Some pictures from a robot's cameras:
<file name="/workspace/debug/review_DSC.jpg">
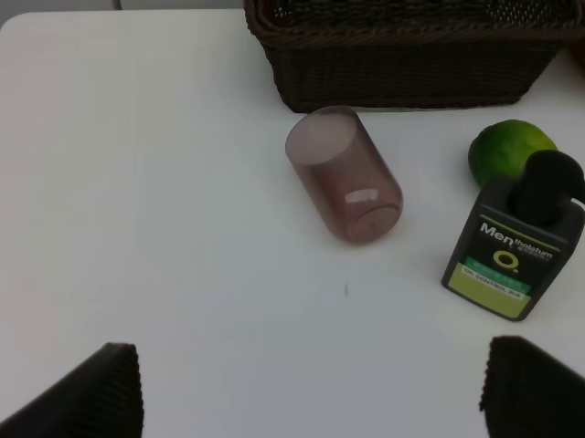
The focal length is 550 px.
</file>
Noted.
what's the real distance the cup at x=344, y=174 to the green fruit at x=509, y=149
about 5.4 in
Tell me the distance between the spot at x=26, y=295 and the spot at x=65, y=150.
about 5.7 in
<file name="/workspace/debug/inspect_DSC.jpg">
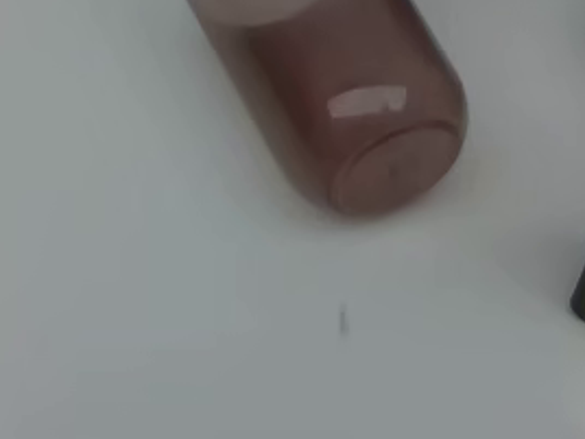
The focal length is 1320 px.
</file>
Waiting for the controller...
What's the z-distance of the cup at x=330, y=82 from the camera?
about 15.9 in
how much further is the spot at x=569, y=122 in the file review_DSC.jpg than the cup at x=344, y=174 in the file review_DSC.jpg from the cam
about 4.8 in
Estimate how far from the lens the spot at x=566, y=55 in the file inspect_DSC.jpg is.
about 19.4 in
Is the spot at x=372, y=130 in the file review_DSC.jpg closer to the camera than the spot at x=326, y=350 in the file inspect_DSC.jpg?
no
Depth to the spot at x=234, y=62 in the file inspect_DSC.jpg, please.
about 17.4 in
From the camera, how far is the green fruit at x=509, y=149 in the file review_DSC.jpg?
about 17.3 in
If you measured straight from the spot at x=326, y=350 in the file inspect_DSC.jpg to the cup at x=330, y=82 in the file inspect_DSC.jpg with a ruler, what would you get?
about 3.3 in
